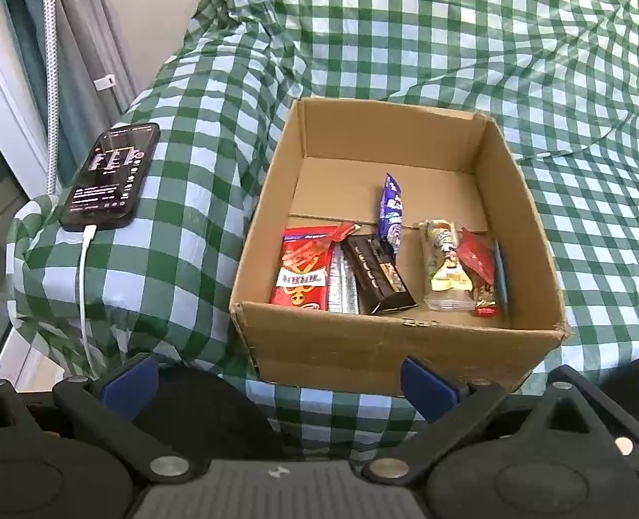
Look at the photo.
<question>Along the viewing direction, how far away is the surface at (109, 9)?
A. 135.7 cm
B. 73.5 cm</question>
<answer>B</answer>
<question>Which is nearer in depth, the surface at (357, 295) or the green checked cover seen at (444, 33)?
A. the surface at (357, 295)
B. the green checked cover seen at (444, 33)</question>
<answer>A</answer>
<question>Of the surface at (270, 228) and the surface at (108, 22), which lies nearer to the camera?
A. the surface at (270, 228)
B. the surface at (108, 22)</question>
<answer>A</answer>
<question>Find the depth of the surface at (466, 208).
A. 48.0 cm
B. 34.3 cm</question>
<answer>A</answer>
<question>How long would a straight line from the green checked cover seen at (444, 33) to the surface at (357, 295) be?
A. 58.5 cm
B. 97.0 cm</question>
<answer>A</answer>
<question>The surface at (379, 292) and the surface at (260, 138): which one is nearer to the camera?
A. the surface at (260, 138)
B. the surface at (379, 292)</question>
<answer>B</answer>
